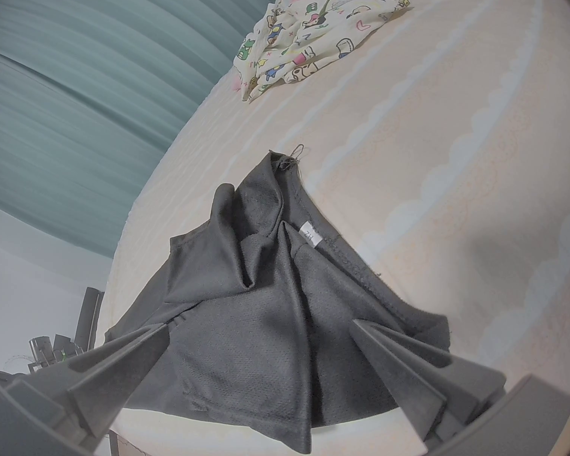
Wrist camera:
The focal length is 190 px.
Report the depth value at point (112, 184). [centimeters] 136.0 centimeters
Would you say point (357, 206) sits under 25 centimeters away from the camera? yes
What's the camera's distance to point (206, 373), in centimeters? 12.6 centimeters
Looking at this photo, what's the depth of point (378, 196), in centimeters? 11.9 centimeters
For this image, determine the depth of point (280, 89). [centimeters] 28.0 centimeters
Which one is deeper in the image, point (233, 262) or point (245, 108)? point (245, 108)
